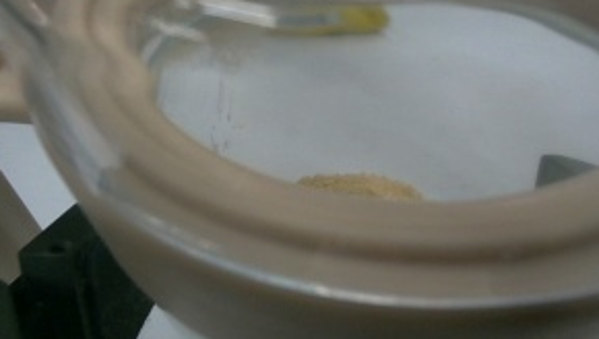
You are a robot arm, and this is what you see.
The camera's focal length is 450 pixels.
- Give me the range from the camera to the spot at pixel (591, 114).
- 8.3 in
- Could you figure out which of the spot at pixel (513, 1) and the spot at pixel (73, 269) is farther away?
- the spot at pixel (513, 1)
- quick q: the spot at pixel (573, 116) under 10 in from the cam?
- yes
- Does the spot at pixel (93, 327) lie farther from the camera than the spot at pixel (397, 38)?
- no
